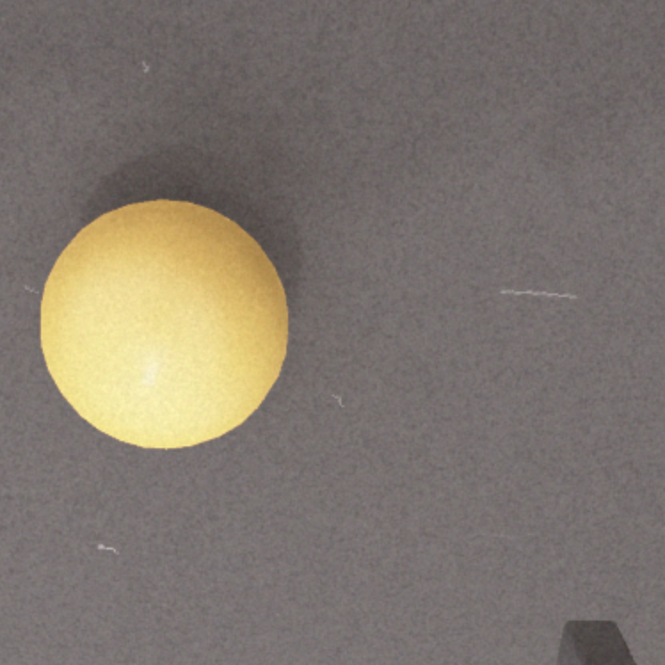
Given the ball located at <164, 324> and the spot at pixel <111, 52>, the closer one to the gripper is the ball located at <164, 324>.
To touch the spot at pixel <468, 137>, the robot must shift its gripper 6 centimeters right, 3 centimeters up and 14 centimeters forward.
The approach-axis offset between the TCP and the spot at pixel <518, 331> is 14 centimeters.
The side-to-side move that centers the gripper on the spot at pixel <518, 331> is 8 centimeters right.
